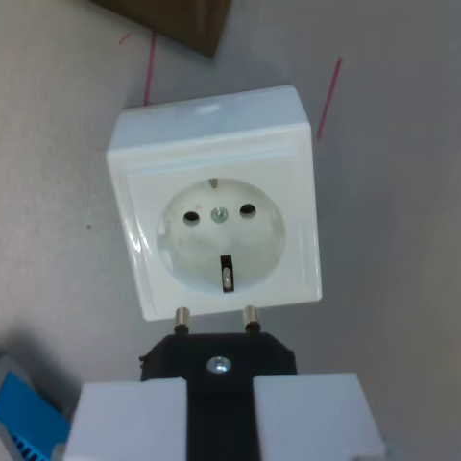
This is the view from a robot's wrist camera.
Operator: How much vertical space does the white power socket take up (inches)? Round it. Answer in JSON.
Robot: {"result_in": 2}
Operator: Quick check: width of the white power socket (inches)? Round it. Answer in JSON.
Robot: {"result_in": 2}
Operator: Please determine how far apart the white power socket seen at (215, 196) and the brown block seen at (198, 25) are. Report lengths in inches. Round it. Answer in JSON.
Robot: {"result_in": 2}
